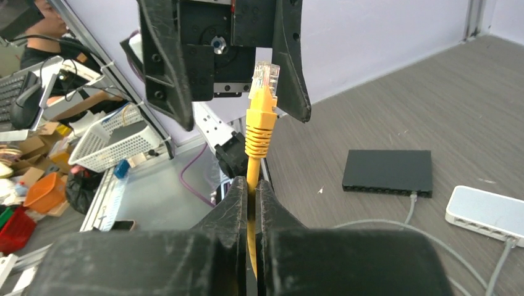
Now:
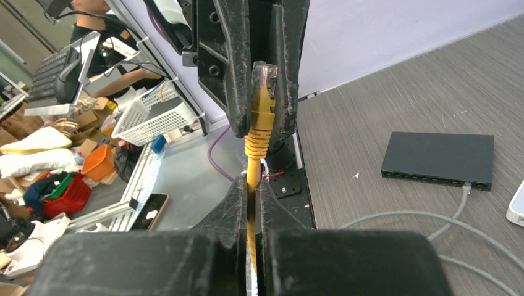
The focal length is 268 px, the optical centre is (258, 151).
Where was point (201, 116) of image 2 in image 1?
[167, 139]
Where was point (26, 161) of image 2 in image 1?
out of view
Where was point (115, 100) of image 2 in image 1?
[71, 125]
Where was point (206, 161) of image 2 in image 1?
[174, 185]
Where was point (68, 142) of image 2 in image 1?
[8, 172]
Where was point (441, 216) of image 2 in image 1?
[395, 222]
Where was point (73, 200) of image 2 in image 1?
[13, 237]
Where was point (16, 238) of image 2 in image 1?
out of view
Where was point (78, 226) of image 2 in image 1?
[27, 263]
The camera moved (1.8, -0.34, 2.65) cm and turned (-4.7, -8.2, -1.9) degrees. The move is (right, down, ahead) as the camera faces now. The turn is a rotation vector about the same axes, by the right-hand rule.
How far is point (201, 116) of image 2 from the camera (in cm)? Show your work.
In image 1: (167, 139)
Lens distortion: small
Without the rotation = (167, 139) rotated by (4.7, 8.2, 1.9) degrees = (208, 115)
Shift in x = 208 - 201 = 7 px, too small to triangulate
Depth by eye ≈ 88.2 cm
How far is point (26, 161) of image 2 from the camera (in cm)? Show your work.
In image 1: out of view, so can't triangulate
Depth by eye ≈ 265.0 cm
